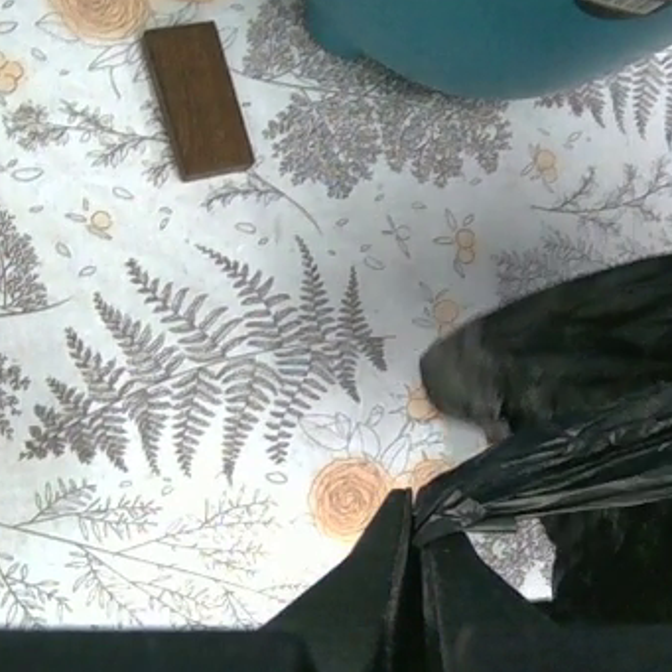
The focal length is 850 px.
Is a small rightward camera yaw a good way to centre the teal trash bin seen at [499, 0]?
Yes.
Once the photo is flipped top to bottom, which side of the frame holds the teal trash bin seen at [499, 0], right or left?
Right.
